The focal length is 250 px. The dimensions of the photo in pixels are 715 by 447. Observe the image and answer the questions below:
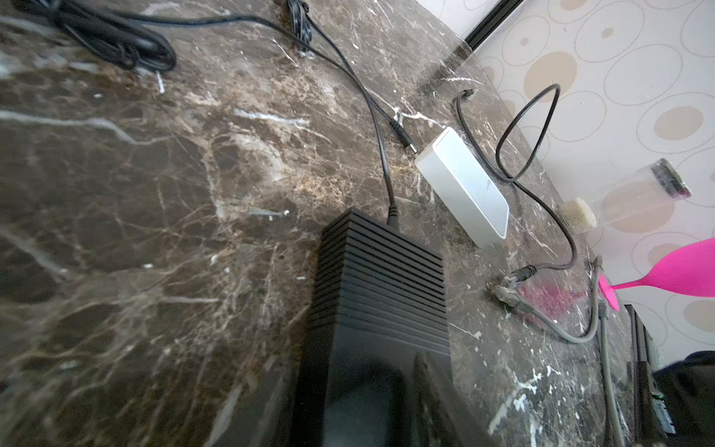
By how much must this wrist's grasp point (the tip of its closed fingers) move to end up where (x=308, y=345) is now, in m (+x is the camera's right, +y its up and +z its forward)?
(-0.017, 0.006, 0.004)

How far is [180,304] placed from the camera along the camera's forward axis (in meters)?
0.088

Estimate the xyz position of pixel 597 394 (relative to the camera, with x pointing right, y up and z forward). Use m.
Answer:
(0.258, -0.169, 0.264)

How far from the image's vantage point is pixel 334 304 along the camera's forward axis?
95 millimetres

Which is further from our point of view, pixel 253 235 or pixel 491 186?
pixel 491 186

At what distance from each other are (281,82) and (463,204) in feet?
0.561

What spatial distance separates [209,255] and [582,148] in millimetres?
780

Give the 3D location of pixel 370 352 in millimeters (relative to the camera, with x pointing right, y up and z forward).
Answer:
(6, -44, 92)

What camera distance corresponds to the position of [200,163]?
112 mm

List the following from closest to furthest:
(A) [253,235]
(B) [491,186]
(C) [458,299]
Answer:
(A) [253,235] → (C) [458,299] → (B) [491,186]

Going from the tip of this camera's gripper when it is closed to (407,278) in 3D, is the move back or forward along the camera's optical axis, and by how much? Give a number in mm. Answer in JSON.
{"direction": "forward", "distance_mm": 26}

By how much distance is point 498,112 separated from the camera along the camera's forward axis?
53.6 cm

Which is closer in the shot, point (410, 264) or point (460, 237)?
point (410, 264)

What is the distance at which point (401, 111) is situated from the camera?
25.6 centimetres

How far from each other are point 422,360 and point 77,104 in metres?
0.153

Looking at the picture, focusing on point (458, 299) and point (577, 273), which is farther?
point (577, 273)

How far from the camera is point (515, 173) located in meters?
0.423

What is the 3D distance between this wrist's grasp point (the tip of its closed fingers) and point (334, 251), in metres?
0.044

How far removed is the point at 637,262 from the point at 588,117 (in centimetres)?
31.4

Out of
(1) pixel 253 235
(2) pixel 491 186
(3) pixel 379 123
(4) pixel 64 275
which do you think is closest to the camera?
(4) pixel 64 275

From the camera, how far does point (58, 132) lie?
8.7 cm

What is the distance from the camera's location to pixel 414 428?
0.089 metres

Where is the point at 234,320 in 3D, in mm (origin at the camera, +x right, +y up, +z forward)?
(-45, -35, 96)

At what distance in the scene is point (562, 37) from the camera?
1.923 feet

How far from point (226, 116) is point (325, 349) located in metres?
0.117

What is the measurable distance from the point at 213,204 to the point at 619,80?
2.624 feet

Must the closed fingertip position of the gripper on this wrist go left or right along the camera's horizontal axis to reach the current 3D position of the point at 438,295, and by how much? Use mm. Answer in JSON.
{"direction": "right", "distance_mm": 44}
